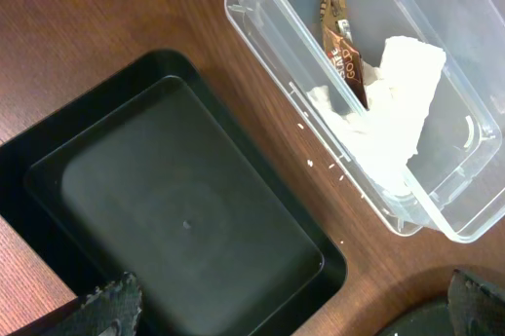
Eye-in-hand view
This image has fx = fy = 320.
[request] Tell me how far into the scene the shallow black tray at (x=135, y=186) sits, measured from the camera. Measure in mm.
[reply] 298
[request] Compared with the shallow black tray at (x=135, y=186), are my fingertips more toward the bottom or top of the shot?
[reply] bottom
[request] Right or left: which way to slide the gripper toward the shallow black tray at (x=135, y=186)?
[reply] left
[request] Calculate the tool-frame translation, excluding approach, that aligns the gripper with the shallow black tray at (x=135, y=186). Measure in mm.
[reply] 153 left; 67 down
